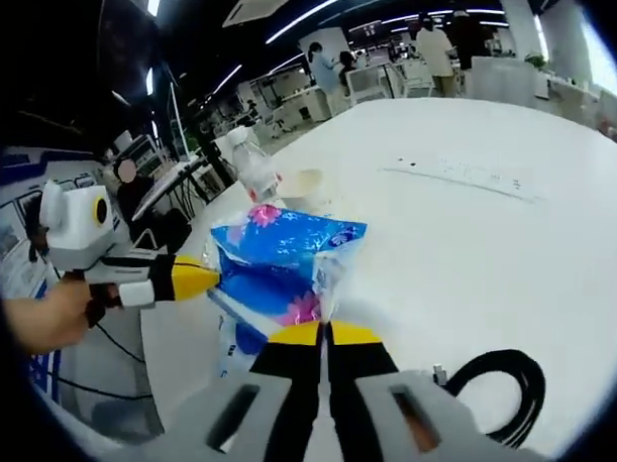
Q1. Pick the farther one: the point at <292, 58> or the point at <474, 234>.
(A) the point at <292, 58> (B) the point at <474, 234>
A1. (A)

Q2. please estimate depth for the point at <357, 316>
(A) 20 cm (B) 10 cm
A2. (A)

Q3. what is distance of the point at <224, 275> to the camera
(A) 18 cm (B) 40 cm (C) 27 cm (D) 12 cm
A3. (A)

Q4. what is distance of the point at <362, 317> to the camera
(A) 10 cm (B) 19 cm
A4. (B)

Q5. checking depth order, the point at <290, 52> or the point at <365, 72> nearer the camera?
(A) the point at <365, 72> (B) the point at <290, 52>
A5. (A)

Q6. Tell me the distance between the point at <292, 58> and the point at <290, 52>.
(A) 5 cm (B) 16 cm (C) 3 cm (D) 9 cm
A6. (B)

